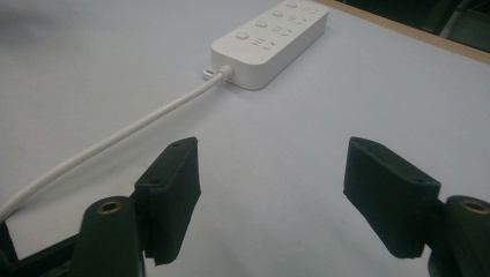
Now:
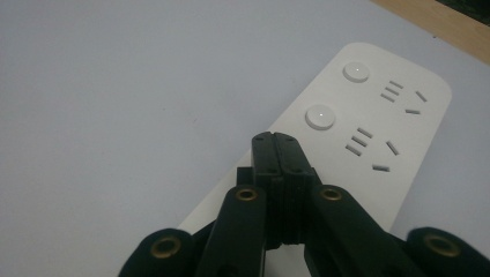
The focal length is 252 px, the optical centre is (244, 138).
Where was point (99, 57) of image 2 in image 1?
[170, 12]
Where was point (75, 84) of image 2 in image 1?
[162, 20]
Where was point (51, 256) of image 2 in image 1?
[174, 59]
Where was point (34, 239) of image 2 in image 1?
[165, 56]
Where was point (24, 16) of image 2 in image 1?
[125, 0]
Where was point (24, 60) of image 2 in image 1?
[133, 13]
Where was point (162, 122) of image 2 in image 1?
[208, 30]
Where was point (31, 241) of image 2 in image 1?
[164, 56]
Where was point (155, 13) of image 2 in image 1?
out of view
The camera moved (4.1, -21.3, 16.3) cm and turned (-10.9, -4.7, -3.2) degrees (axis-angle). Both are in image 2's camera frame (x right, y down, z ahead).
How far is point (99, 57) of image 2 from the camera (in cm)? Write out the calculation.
In image 1: (170, 12)
Lens distortion: small
Without the rotation = (170, 12) rotated by (10.9, 4.7, 3.2) degrees = (193, -56)
Shift in y = -56 − 57 = -113 px
Pixels from centre = -56 − 138 = -194 px
Depth = (focal length × move down − pixels from centre × move ahead) ÷ shift = (252 × (-21.3) − (-194) × 16.3) ÷ (-113) = (-5367.6 − (-3162.2)) ÷ (-113) = -2205.4 ÷ (-113) = 19.5 cm
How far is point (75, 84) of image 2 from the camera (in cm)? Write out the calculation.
In image 1: (162, 20)
Lens distortion: small
Without the rotation = (162, 20) rotated by (10.9, 4.7, 3.2) degrees = (185, -46)
Shift in y = -46 − 84 = -130 px
Pixels from centre = -46 − 138 = -184 px
Depth = (focal length × move down − pixels from centre × move ahead) ÷ shift = (252 × (-21.3) − (-184) × 16.3) ÷ (-130) = (-5367.6 − (-2999.2)) ÷ (-130) = -2368.4 ÷ (-130) = 18.2 cm
